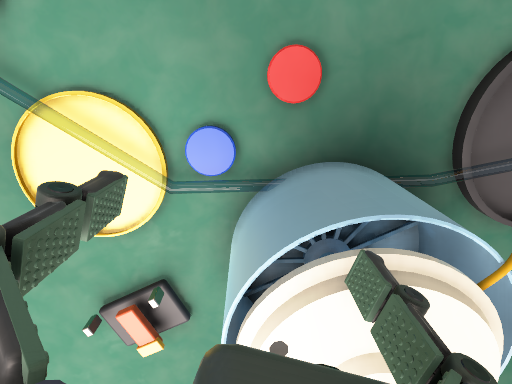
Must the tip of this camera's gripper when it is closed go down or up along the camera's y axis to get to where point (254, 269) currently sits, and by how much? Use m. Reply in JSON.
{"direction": "down", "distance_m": 0.038}

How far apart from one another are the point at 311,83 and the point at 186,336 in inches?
15.80

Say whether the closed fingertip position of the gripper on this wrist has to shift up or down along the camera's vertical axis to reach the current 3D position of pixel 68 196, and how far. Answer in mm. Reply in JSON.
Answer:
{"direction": "up", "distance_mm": 21}

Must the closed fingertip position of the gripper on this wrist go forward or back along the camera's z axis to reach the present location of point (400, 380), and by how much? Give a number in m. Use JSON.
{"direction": "back", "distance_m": 0.054}

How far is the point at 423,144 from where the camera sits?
35.9 cm

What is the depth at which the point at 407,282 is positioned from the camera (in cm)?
20.0

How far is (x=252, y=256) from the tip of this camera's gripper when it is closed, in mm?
87

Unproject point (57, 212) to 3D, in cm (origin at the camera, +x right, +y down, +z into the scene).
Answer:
(-7.3, 0.8, 10.8)

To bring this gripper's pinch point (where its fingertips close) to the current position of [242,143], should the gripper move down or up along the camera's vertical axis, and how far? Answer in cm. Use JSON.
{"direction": "up", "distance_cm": 8.1}

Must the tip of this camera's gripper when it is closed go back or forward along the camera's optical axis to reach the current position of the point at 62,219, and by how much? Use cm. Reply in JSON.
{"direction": "back", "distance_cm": 6.4}

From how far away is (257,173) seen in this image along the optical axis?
0.366 meters

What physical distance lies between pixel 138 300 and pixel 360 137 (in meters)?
0.366

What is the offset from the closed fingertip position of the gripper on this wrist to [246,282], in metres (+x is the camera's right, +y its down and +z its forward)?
(0.000, 0.048, 0.059)

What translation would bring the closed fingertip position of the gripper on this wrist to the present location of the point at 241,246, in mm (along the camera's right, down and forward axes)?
(-7, 32, 127)

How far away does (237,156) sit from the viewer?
35.8 cm

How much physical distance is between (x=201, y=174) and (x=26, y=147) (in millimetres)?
206

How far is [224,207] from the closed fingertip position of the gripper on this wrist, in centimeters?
21.2

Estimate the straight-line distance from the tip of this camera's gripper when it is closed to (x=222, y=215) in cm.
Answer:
21.7

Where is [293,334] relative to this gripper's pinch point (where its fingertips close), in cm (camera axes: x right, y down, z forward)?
(3.4, 8.0, 4.2)

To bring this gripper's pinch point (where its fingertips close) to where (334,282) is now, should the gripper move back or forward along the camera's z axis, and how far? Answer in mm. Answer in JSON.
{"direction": "forward", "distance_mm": 36}
